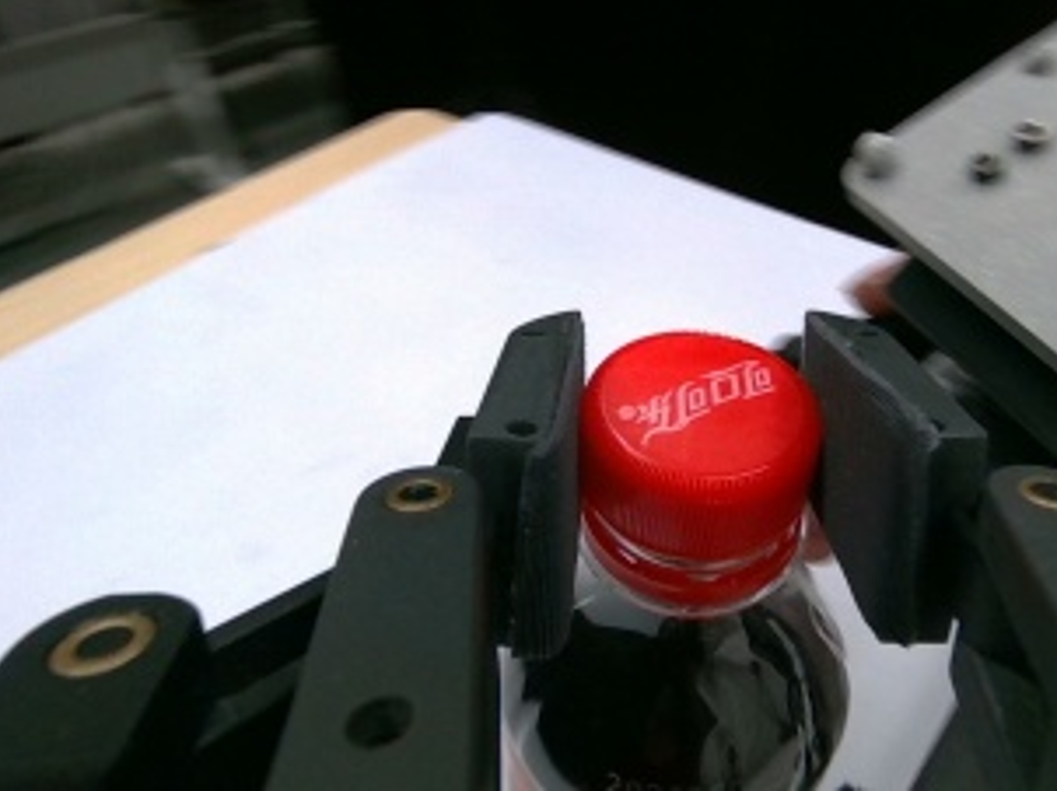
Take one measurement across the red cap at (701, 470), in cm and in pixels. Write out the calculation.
True size ~ 3.8 cm
Opposite edges: (701, 334), (701, 617)
Size in pixels = 617 - 334 = 283 px
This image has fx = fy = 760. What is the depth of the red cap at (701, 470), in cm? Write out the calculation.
Depth = focal length * true size / size in pixels = 760 * 3.8 / 283 = 10.2 cm
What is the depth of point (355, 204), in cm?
52.7
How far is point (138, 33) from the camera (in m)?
1.423
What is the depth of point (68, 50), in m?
1.349
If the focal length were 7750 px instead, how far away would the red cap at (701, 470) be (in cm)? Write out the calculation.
Depth = focal length * true size / size in pixels = 7750 * 3.8 / 283 = 104.1 cm
